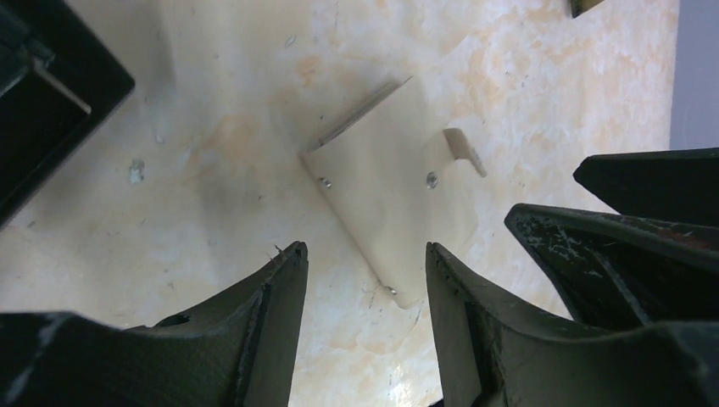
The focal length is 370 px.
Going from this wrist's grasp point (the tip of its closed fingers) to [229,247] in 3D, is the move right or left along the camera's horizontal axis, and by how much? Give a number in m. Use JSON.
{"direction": "left", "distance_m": 0.059}

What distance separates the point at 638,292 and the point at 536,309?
0.045m

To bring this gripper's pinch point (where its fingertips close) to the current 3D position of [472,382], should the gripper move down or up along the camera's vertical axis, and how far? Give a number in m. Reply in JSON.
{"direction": "down", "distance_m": 0.021}

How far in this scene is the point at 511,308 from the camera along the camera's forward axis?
82 millimetres

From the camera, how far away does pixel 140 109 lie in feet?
0.441

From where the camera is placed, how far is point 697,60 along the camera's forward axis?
462mm

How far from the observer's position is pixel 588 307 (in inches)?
4.74

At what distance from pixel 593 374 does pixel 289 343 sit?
8.9 centimetres

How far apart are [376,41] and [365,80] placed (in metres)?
0.022

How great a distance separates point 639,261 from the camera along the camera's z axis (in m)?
0.100

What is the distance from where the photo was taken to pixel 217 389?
60 millimetres

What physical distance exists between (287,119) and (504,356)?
137mm

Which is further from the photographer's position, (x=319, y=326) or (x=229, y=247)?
(x=319, y=326)

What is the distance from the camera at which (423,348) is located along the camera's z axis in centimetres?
23.5

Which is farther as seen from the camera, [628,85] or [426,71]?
[628,85]

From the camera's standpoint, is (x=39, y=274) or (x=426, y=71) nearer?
(x=39, y=274)

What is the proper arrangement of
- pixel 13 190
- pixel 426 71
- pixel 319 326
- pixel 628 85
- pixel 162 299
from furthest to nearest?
pixel 628 85
pixel 426 71
pixel 319 326
pixel 162 299
pixel 13 190

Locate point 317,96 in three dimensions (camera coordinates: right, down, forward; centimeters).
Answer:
(-2.3, -5.2, 17.6)

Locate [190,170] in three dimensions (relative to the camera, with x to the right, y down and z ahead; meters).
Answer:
(-0.070, -0.013, 0.146)

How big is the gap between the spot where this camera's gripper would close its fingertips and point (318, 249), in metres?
0.042

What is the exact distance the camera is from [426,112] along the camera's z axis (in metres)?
0.197

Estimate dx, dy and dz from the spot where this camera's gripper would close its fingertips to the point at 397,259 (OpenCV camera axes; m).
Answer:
(0.017, 0.011, 0.046)

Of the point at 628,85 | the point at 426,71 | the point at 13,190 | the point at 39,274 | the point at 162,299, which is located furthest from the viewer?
the point at 628,85

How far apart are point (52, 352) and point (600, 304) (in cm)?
13.5

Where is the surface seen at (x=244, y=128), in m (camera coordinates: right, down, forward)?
(-0.052, -0.032, 0.157)

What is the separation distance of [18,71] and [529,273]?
1.046ft

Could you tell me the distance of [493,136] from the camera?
0.257m
